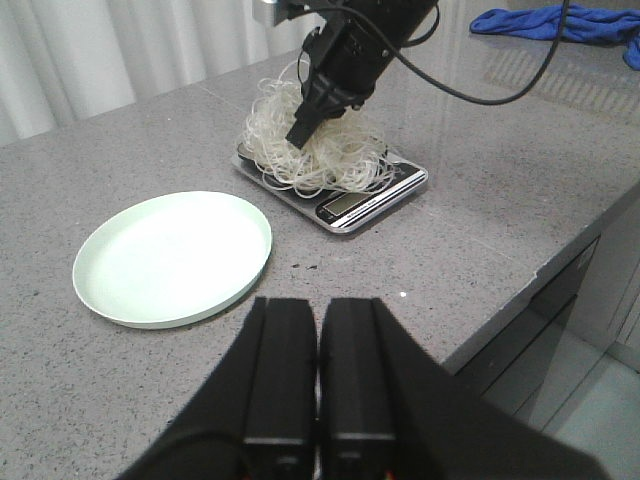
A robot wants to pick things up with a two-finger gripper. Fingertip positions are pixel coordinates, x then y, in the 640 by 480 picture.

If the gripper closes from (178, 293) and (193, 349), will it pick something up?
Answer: Yes

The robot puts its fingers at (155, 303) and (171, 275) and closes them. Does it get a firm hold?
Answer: No

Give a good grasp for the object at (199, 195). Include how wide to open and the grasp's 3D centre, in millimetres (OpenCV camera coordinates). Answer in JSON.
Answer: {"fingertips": [[183, 290], [204, 343]], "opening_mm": 67, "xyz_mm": [-108, 83, 418]}

